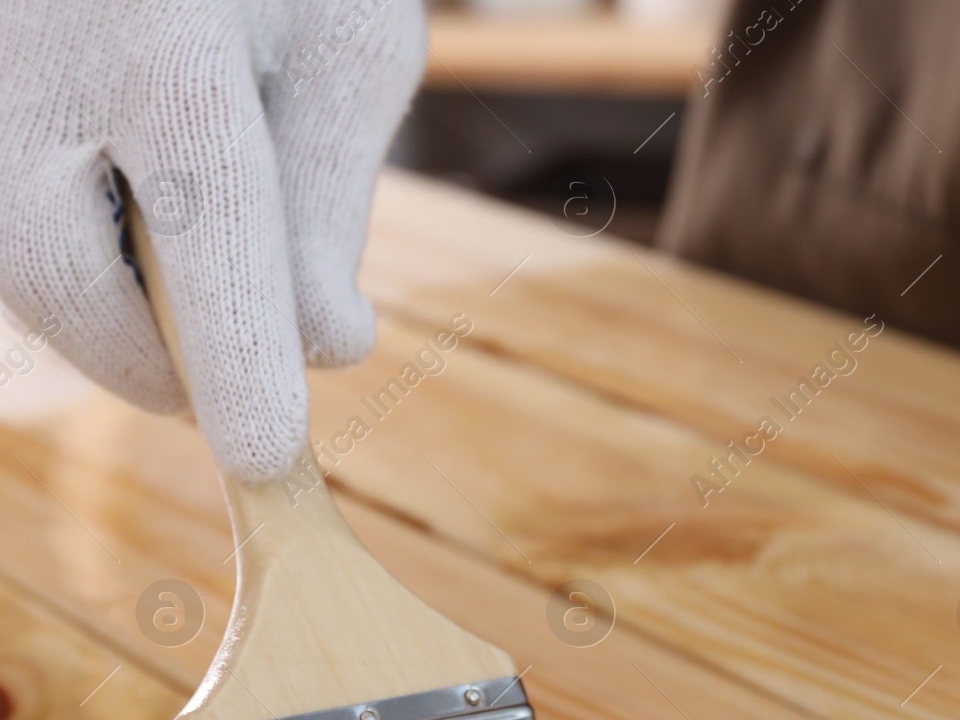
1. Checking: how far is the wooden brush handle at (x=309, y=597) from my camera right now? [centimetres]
around 51.1 cm
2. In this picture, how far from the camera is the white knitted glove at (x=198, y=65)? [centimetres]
around 54.2 cm
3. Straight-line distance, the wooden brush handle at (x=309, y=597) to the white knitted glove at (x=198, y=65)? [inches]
around 4.7 in
